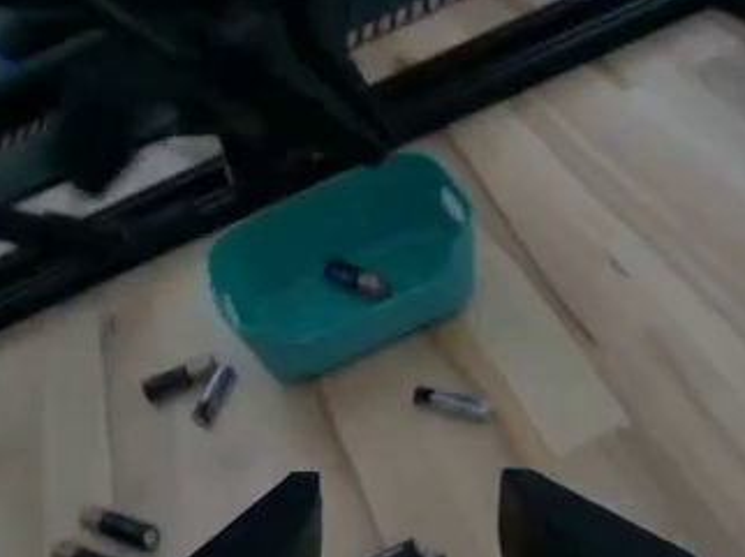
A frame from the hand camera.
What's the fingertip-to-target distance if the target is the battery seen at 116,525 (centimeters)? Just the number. 33
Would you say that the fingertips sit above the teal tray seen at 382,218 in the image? No.
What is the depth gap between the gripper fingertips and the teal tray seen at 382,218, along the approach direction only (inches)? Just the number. 16
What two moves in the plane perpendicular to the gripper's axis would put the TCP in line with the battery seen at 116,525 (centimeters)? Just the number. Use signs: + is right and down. [-13, 17]
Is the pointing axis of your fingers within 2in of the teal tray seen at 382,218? Yes.
